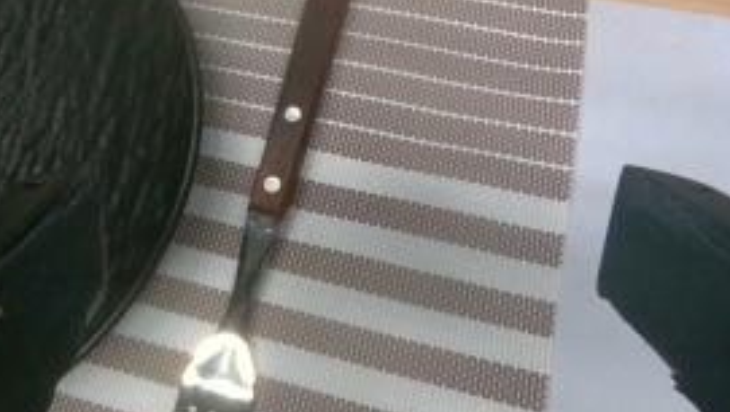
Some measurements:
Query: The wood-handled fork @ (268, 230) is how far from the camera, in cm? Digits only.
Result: 20
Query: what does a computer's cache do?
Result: It keeps frequently used data close at hand so it can be fetched faster.
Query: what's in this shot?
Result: A fork with a brown riveted handle lies on a brown and white striped placemat, next to a round black textured item, with dark gripper fingers at both sides.
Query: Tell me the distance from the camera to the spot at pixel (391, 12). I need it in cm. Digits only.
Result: 23
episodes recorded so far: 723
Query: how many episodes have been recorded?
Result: 723 episodes
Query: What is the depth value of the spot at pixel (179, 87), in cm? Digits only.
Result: 19
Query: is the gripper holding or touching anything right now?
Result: No, the gripper's jaws are open and not holding anything.
